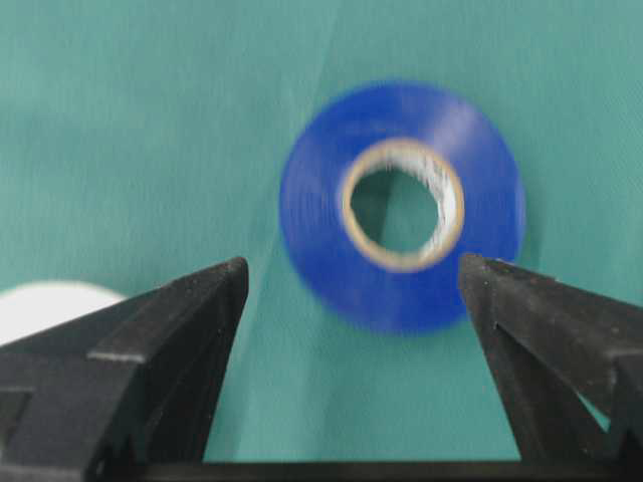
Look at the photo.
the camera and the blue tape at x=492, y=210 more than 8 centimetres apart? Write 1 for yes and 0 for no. 1
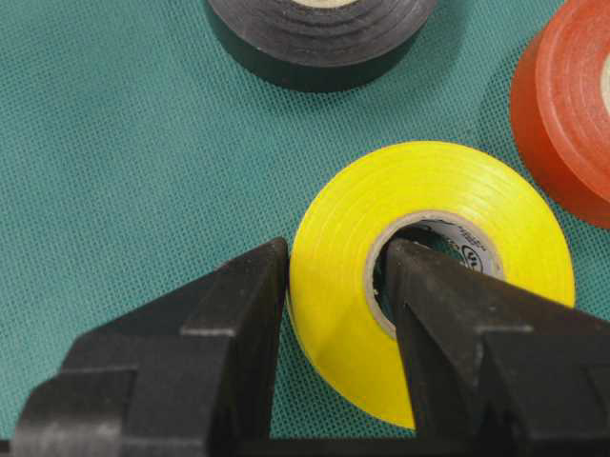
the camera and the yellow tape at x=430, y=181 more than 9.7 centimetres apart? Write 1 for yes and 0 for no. 1
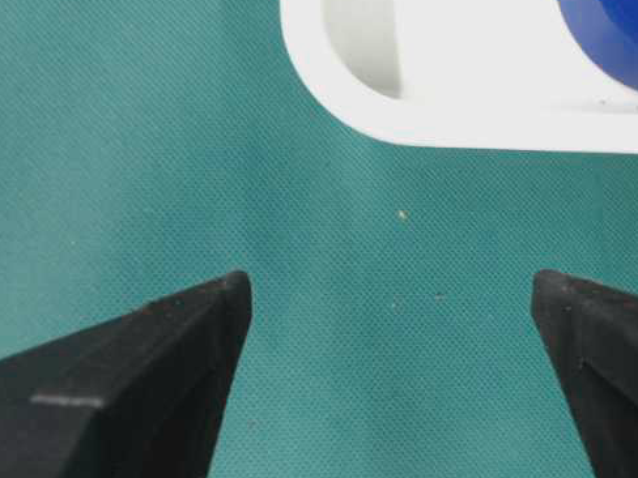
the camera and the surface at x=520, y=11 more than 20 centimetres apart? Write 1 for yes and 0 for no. 1
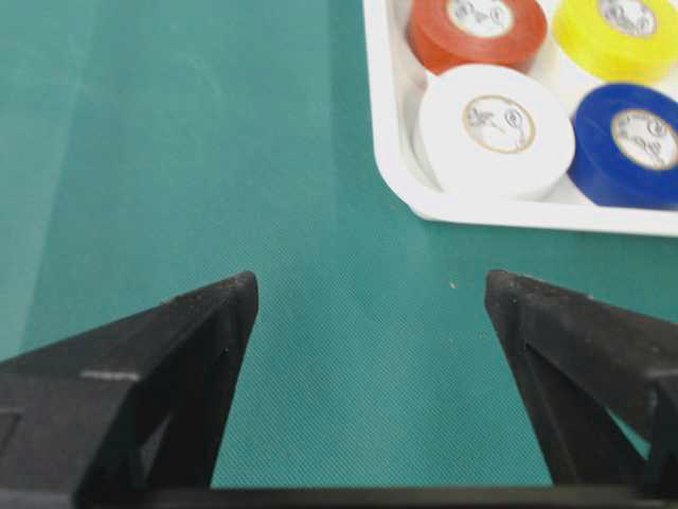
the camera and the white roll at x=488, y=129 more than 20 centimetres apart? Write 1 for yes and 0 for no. 1
